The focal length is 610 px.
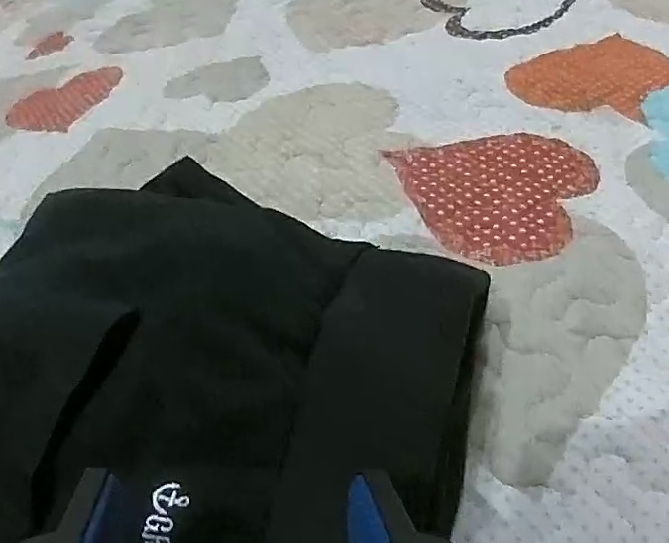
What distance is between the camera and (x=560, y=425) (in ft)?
0.580

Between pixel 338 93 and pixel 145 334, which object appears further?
pixel 338 93

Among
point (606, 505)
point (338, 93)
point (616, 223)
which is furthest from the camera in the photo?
point (338, 93)

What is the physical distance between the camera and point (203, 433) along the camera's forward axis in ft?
0.495

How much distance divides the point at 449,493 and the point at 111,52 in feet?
1.373

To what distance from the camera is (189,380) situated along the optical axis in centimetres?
15.9

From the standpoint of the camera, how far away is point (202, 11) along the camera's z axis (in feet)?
1.495

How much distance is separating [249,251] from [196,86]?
21.6 centimetres

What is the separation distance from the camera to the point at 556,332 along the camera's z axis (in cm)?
20.1

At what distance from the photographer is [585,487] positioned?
0.161m

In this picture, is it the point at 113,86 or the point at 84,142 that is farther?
the point at 113,86

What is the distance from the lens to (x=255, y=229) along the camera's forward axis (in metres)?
0.196

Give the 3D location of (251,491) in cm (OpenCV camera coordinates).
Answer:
(-1.9, 5.4, 14.1)

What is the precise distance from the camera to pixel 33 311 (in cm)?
17.7

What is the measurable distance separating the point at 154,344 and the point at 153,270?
0.098 feet

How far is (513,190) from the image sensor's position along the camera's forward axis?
0.831 feet

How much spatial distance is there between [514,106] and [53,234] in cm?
22.9

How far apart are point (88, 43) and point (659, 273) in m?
0.452

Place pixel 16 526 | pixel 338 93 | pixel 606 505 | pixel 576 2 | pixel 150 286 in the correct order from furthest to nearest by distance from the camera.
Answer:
pixel 576 2
pixel 338 93
pixel 150 286
pixel 606 505
pixel 16 526

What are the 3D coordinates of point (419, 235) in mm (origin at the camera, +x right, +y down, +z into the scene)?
(34, -15, 242)

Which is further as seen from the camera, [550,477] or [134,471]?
[550,477]

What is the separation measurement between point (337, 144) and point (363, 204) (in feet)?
0.163

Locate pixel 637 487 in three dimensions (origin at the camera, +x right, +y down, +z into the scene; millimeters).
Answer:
(93, 60, 158)
